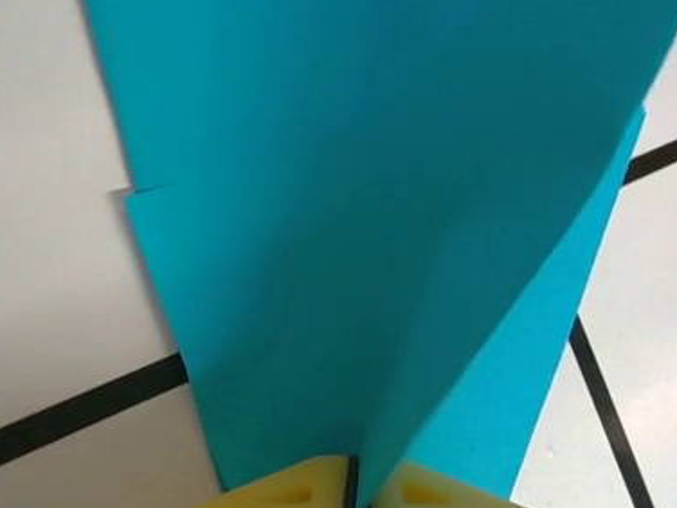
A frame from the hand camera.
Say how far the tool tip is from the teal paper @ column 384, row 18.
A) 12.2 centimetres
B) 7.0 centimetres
B
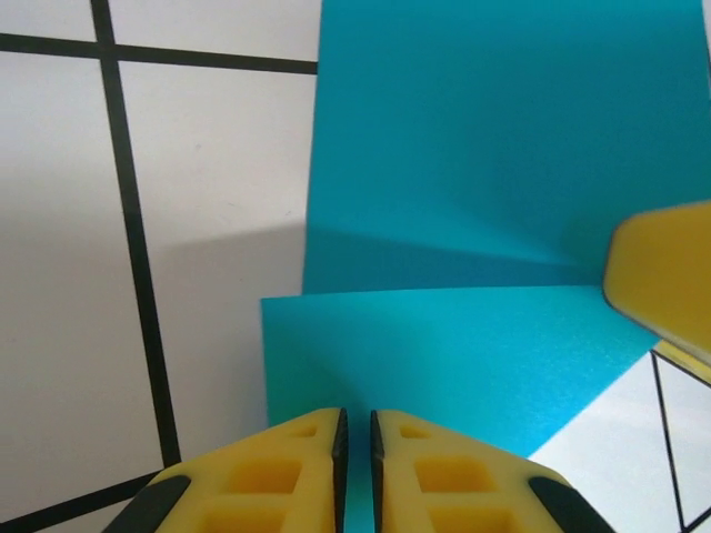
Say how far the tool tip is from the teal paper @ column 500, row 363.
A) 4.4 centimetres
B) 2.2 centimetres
A
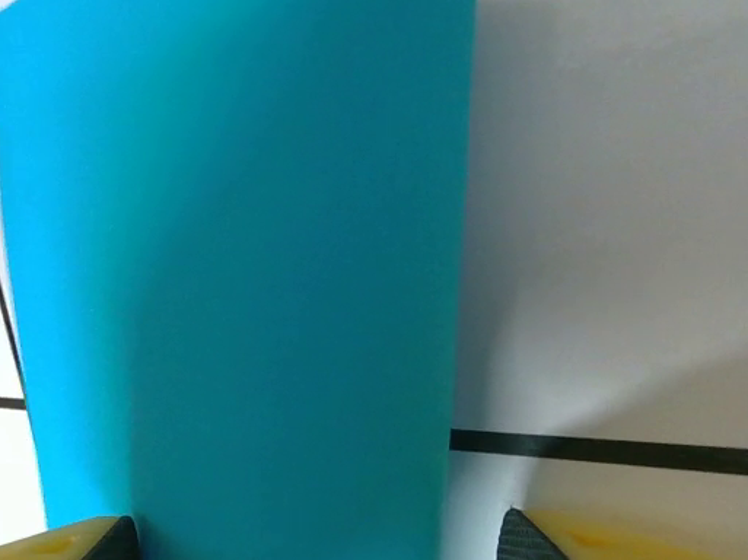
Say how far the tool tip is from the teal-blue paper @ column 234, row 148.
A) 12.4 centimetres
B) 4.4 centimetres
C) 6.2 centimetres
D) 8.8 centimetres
C
